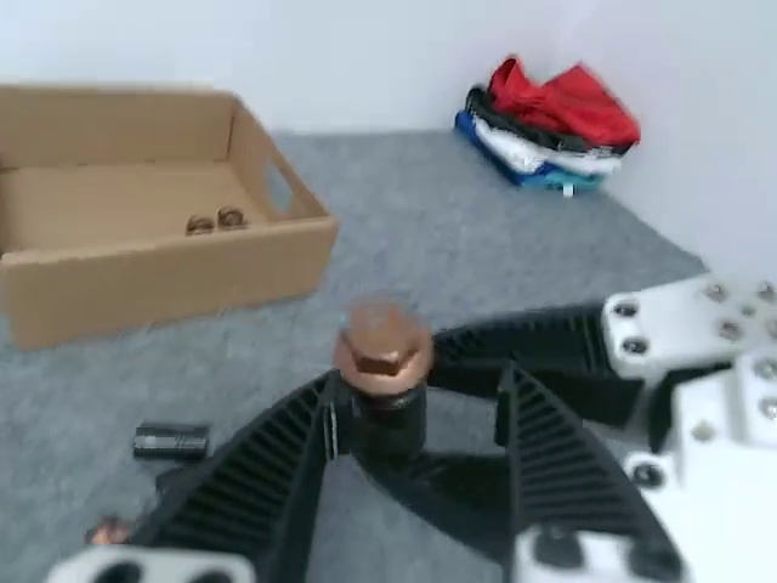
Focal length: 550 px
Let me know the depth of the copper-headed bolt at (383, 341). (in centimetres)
The camera is 12.1 centimetres from the copper-headed bolt at (383, 341).
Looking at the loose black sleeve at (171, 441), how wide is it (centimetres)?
It's about 1.8 centimetres across.
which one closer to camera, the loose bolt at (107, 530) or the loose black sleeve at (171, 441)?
The loose bolt is closer to the camera.
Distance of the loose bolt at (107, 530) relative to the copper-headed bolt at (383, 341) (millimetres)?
My estimate is 189 millimetres.
